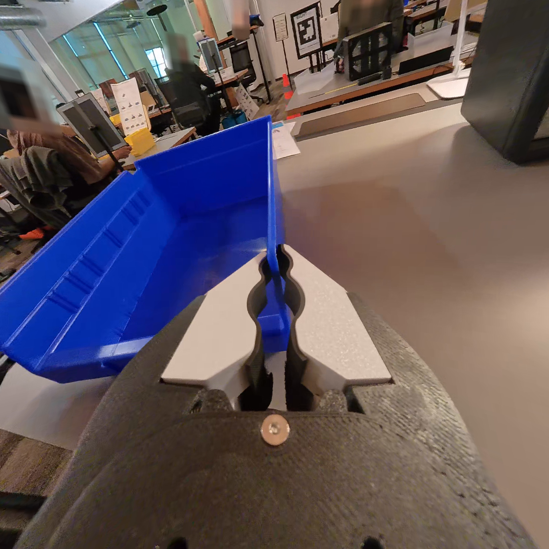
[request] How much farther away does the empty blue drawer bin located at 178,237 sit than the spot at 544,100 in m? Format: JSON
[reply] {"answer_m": 0.138}
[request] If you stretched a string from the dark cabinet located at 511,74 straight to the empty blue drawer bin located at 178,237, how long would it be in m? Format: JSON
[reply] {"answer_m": 0.435}
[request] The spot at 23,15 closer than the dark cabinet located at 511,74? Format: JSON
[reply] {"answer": false}
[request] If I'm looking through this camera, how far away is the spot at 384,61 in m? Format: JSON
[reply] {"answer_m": 1.504}
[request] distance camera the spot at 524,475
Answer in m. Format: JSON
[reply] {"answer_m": 0.110}
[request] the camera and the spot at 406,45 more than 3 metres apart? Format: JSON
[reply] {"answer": false}
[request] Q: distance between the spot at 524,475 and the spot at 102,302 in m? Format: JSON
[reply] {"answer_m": 0.327}
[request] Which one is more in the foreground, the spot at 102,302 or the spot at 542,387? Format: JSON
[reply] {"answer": "spot at 542,387"}
